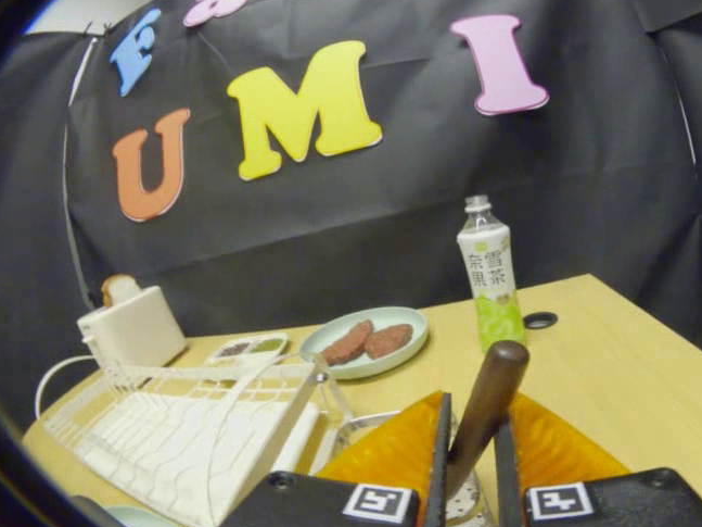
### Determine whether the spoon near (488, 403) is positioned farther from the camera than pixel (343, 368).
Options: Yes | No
No

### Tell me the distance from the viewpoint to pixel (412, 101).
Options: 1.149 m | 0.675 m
0.675 m

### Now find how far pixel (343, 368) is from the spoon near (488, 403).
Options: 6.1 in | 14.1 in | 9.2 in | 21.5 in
14.1 in

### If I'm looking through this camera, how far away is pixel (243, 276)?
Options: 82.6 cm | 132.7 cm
82.6 cm

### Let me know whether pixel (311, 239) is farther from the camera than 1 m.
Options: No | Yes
No

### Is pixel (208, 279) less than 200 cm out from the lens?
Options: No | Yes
Yes

